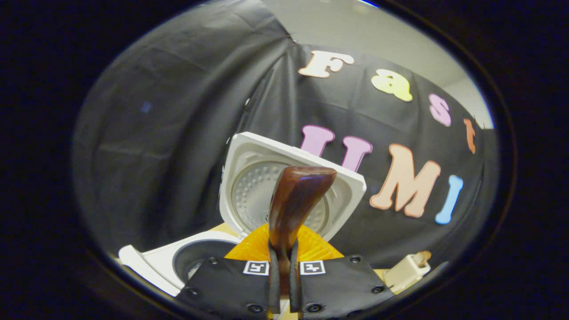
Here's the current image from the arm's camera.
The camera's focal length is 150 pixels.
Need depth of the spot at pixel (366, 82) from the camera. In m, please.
0.514 metres
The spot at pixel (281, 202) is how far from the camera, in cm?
7.4 centimetres
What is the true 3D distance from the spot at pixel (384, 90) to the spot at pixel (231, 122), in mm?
786 millimetres
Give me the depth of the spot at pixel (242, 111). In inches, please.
25.0 inches
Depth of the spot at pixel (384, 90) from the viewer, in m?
0.488 metres
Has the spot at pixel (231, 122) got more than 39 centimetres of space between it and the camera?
yes
